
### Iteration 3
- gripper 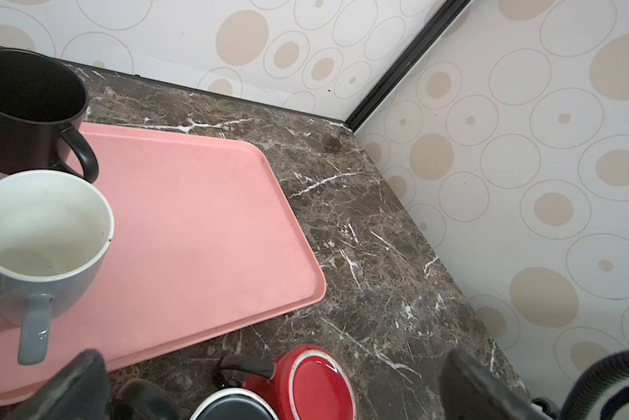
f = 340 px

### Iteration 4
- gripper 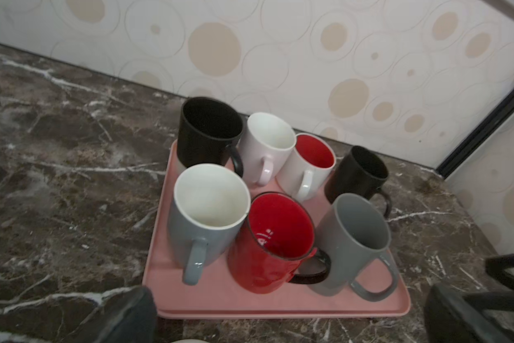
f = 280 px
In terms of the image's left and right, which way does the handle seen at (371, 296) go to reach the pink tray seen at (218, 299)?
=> Left
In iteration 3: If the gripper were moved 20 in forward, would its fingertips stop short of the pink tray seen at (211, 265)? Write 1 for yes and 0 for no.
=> 0
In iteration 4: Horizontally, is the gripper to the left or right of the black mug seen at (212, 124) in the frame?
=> Right
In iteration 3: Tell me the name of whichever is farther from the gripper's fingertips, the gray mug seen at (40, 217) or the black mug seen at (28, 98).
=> The black mug
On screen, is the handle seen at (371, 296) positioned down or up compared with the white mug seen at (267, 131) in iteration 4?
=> Down
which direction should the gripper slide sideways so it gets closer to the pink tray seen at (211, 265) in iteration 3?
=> Left
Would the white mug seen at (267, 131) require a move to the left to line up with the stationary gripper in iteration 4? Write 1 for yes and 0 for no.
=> 0
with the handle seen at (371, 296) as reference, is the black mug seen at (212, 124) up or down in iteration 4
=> Up
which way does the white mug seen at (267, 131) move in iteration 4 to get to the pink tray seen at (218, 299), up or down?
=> Down
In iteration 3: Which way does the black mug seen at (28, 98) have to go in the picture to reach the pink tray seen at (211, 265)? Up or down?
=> Down
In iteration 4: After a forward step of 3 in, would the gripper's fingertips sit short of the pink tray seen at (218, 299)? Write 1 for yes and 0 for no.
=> 1
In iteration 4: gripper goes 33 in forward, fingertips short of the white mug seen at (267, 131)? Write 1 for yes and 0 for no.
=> 0
